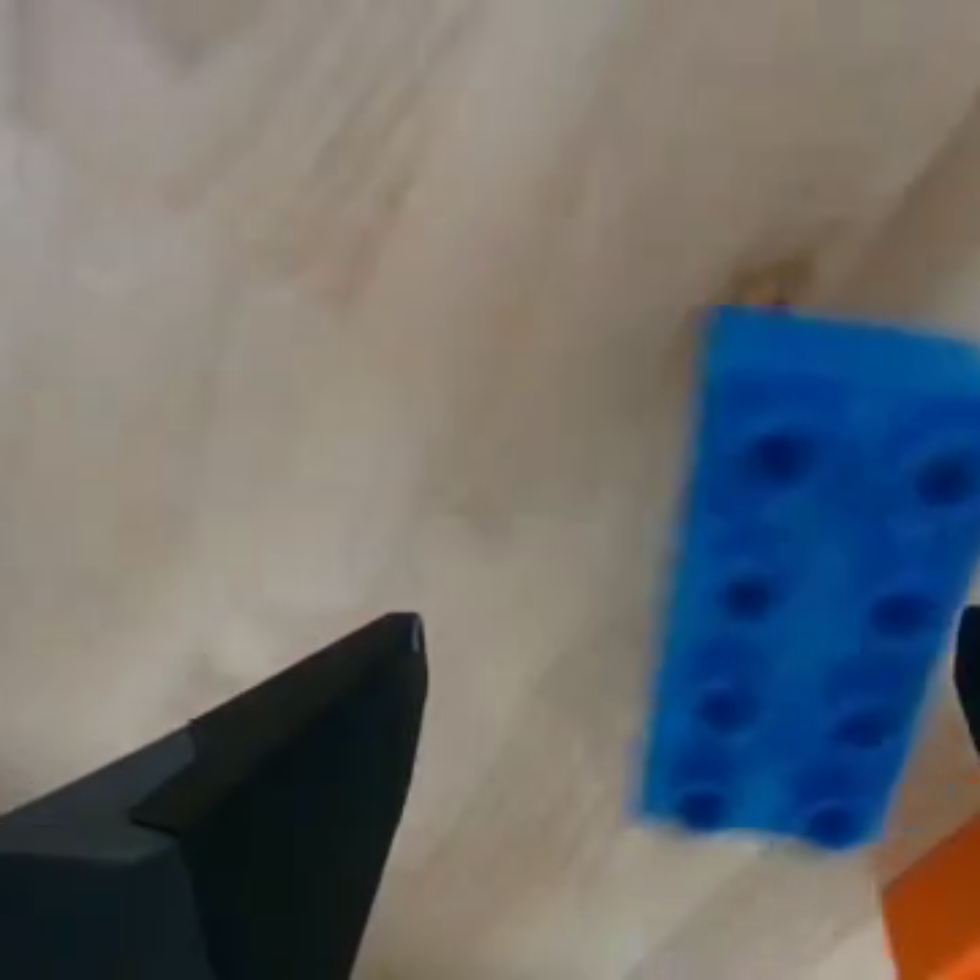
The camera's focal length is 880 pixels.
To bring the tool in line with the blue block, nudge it right.
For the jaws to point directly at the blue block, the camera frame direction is up.
